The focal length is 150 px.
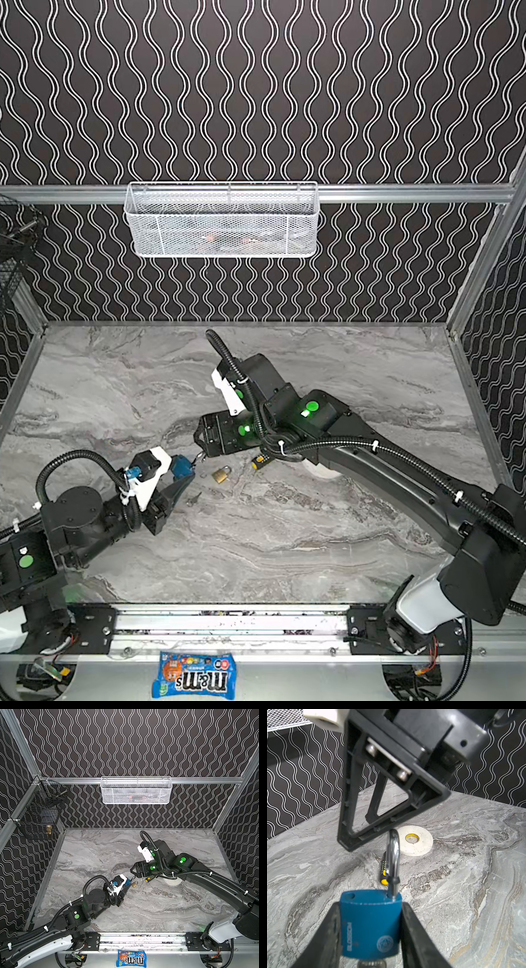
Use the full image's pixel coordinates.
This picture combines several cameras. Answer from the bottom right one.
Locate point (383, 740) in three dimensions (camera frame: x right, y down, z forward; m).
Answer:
(-0.007, -0.045, 0.069)

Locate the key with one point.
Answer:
(371, 963)

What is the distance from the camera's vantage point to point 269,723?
0.309 metres

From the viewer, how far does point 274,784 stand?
0.455 metres

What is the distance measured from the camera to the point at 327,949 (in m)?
0.067

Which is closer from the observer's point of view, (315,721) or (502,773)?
(315,721)

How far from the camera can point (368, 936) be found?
0.083m

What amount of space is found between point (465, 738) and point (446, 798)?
0.029 m

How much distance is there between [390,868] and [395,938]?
0.037 meters

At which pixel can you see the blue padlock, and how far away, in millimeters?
(371, 924), 83 millimeters

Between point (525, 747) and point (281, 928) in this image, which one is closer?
point (281, 928)

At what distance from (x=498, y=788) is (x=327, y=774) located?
0.704 meters

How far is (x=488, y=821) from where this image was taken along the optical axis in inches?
20.57

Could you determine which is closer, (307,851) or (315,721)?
(315,721)

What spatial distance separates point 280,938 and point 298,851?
237 millimetres

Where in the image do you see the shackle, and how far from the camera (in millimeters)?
[394, 855], 88 millimeters

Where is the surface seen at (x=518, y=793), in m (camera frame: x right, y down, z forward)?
(0.435, -0.157, 0.602)

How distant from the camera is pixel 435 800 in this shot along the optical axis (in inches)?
3.00

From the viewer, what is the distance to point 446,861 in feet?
1.341

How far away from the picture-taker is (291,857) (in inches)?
16.22
